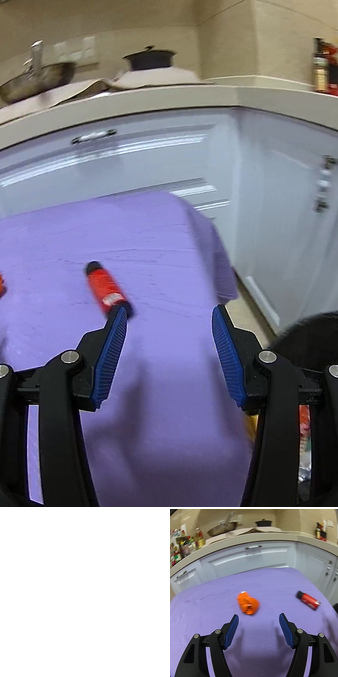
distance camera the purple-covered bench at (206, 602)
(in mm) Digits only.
238
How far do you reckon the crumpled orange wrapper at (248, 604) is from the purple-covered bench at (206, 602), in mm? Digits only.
171
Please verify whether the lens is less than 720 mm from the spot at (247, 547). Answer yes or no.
Yes
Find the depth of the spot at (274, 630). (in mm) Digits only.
145
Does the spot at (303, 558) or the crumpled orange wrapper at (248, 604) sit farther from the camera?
spot at (303, 558)
